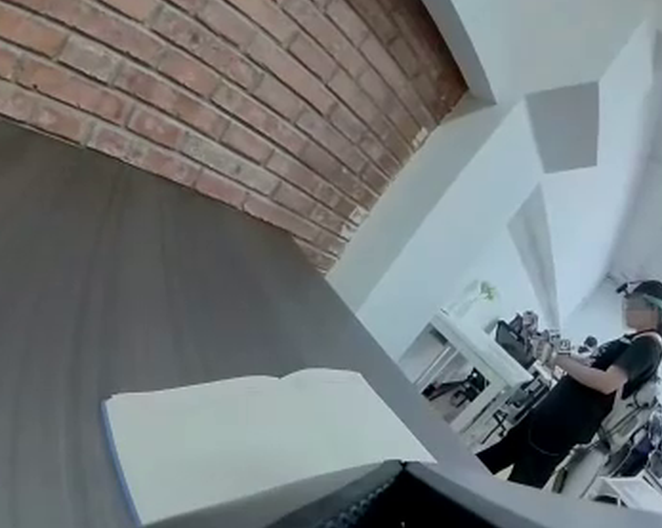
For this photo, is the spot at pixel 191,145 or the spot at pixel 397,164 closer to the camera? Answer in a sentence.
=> Between the spot at pixel 191,145 and the spot at pixel 397,164, the one closer to the camera is the spot at pixel 191,145.
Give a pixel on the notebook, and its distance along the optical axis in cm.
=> 266,437, 19.2 centimetres
